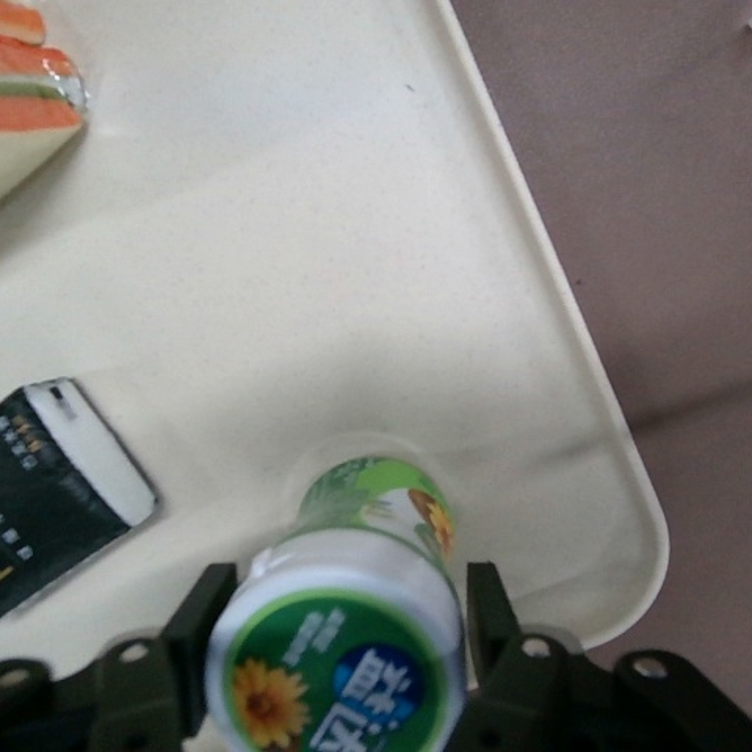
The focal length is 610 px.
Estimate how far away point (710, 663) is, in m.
0.203
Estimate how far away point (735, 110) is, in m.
0.176
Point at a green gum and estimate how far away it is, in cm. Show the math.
Position in the image: (356, 605)
Opposite edges: (229, 603), (458, 603)
Apparent size = 458 - 229 = 229 px
Actual size ~ 4.7 cm
Distance = focal length * actual size / apparent size = 610 * 4.7 / 229 = 12.5 cm
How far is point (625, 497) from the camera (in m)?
0.194
